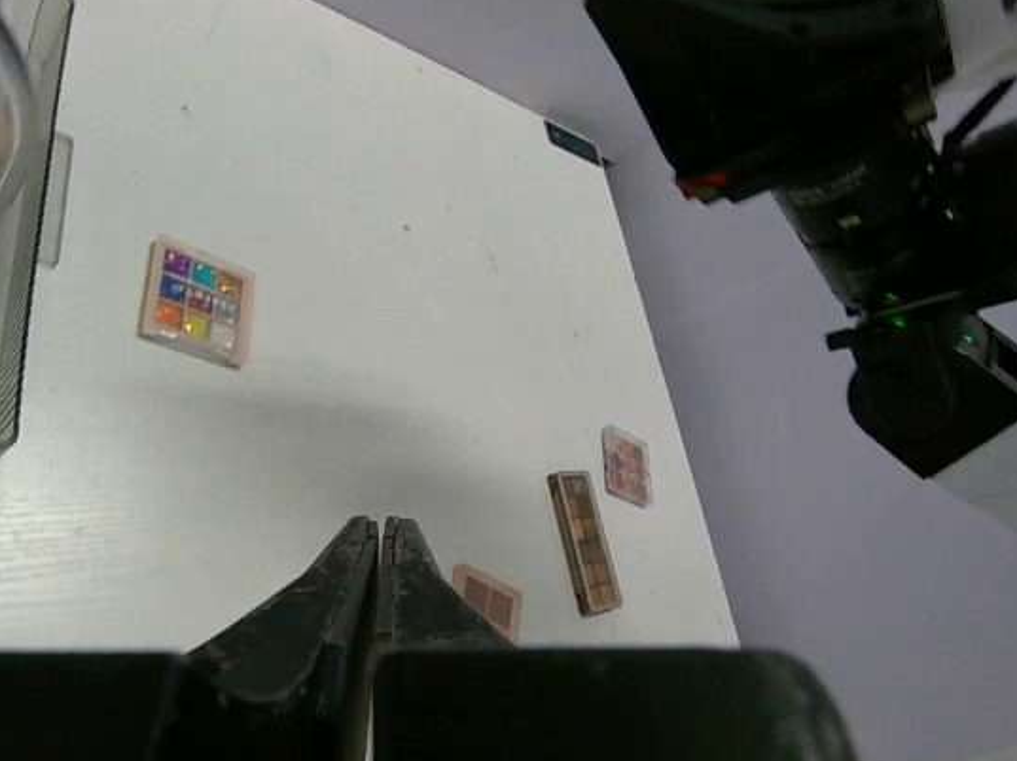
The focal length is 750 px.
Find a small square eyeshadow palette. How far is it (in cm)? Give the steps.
Location: (197, 309)
Endpoints: (146, 285), (250, 319)
Span in the image = sqrt((250 - 146)^2 + (319 - 285)^2) = 109 px
Actual span ≈ 7.2 cm
Depth = focal length * actual span / span in the image = 750 * 7.2 / 109 = 49.5 cm
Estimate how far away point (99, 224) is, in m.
0.459
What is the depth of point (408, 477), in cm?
56.8
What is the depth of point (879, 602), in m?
0.770
